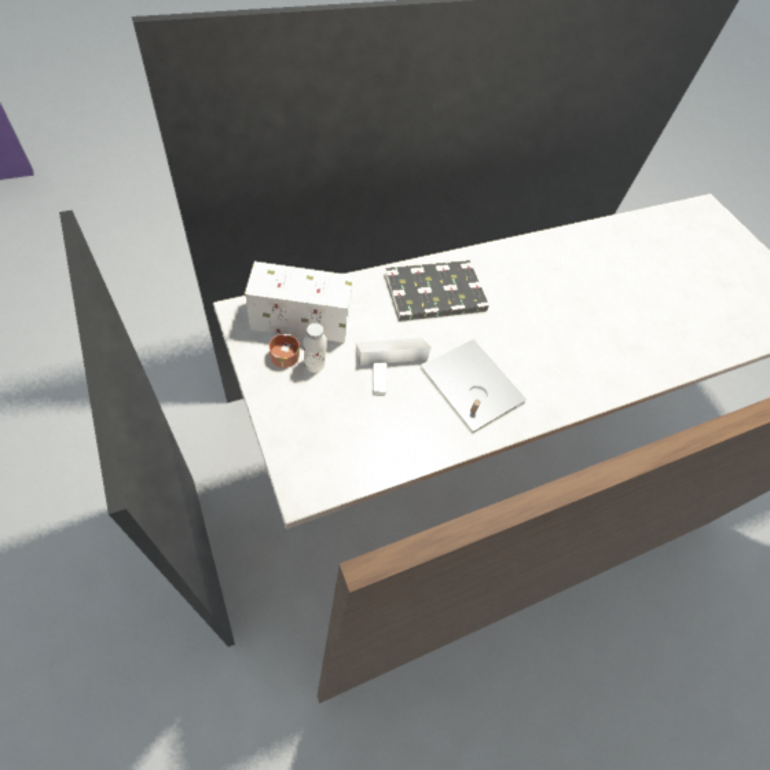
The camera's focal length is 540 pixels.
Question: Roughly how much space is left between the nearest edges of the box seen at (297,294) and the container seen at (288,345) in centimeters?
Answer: 2.4

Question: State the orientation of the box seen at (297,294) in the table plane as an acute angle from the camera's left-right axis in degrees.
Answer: 5

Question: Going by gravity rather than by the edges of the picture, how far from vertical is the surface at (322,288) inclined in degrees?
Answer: 90

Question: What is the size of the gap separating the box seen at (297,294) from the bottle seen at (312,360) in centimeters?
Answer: 4.1

